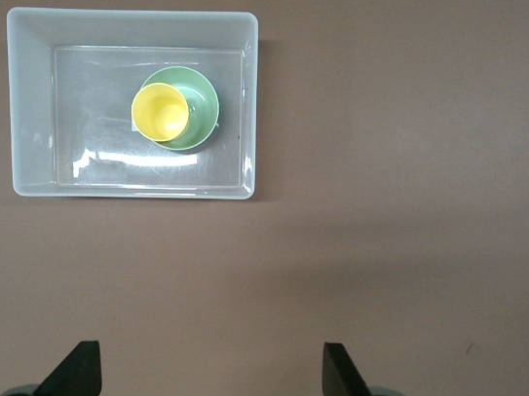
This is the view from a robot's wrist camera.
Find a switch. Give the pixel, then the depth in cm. no switch in view
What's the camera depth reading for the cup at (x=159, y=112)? about 52.8 cm
